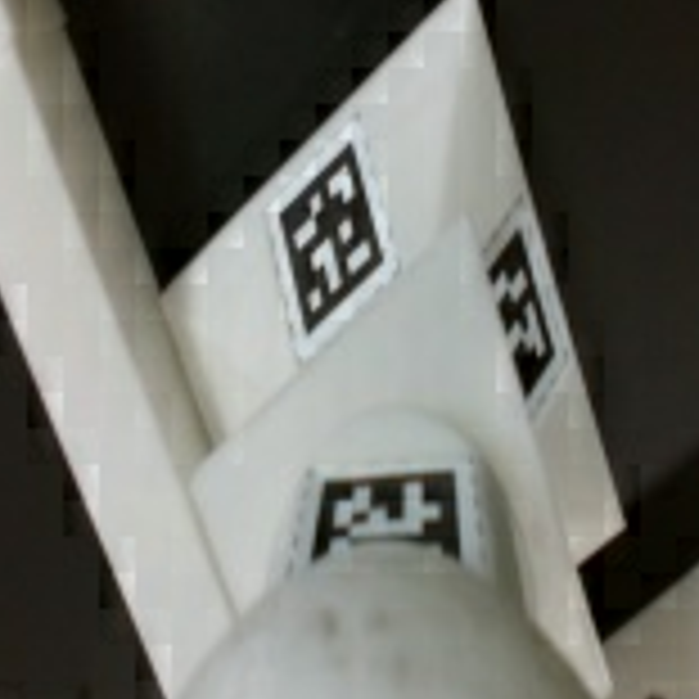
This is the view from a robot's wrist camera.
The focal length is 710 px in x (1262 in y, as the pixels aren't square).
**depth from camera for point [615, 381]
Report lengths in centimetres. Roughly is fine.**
I'd say 19 centimetres.

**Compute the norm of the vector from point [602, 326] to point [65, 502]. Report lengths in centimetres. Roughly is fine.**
15 centimetres

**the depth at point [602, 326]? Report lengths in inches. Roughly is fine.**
About 7 inches from the camera.

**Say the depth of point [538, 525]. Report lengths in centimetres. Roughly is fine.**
The depth is 12 centimetres.

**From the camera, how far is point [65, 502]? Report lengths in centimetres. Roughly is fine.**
Depth: 19 centimetres.

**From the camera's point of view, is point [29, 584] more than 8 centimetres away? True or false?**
true

